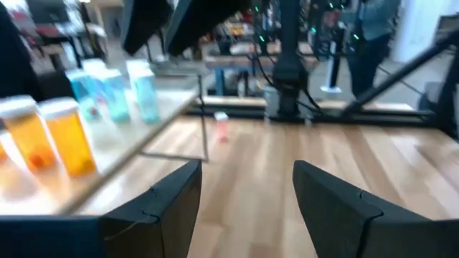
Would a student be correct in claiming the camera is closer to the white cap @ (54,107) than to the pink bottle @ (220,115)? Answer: yes
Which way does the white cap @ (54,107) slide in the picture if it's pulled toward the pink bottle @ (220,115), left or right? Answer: right
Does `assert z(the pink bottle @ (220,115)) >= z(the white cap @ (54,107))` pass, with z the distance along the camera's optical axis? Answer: yes
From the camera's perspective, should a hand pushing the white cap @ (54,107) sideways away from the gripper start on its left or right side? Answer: right
